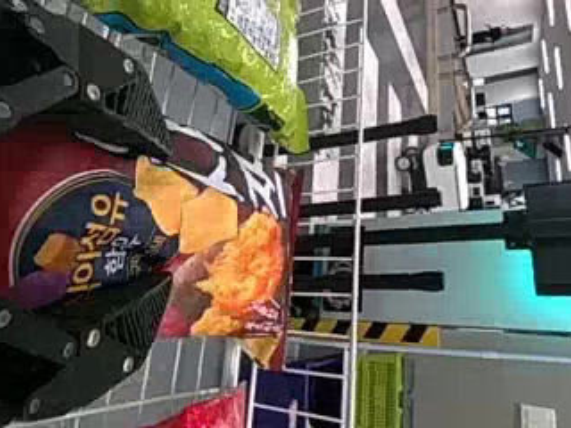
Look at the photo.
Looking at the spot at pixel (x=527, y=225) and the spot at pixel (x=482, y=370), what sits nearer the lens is the spot at pixel (x=527, y=225).
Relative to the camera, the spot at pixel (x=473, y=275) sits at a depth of 5.7 feet.
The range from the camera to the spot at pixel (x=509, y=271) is 5.5 feet.
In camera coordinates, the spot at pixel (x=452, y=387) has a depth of 5.4 feet.
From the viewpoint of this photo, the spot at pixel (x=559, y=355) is 4.8 feet away.
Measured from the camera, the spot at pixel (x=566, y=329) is 5.0 feet away.
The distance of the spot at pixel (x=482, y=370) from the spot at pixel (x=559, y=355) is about 1.0 feet.
